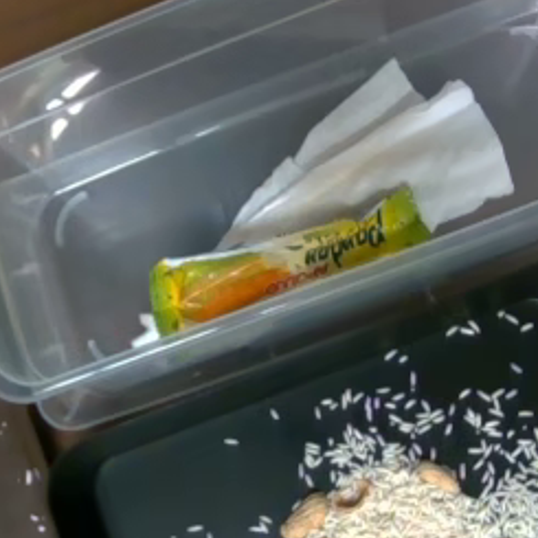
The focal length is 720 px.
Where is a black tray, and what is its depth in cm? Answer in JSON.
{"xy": [154, 479], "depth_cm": 35.6}
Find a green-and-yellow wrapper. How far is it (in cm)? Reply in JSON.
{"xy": [207, 284], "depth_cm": 32.9}
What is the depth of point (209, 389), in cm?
35.7
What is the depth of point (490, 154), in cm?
33.5
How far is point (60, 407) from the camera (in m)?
0.364
